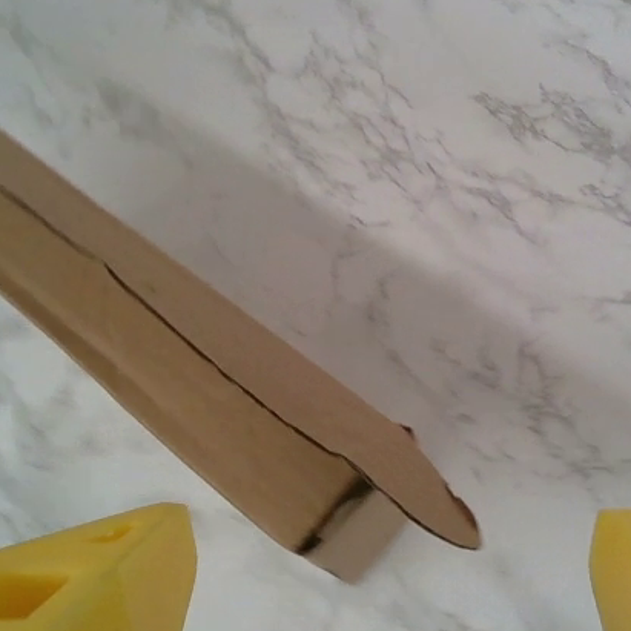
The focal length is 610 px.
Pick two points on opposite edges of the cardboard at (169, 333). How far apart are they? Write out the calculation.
True size ≈ 4.9 cm
Endpoints: (119, 402), (204, 286)
Size in the image = √((204 - 119)² + (402 - 286)²) = 144 px
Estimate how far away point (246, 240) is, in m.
0.424
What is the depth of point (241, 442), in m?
0.191
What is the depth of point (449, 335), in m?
0.386
